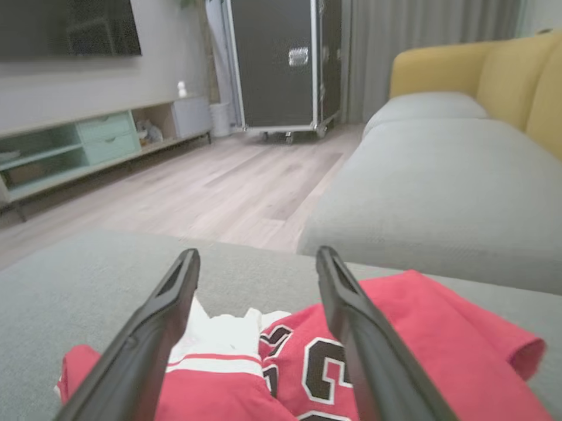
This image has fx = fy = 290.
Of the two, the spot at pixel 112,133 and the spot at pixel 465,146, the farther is the spot at pixel 112,133.
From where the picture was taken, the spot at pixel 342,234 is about 1.8 ft away.
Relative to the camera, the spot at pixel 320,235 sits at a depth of 1.9 ft.
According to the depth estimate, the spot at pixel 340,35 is 9.8 ft from the camera.
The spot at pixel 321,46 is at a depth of 7.8 ft.
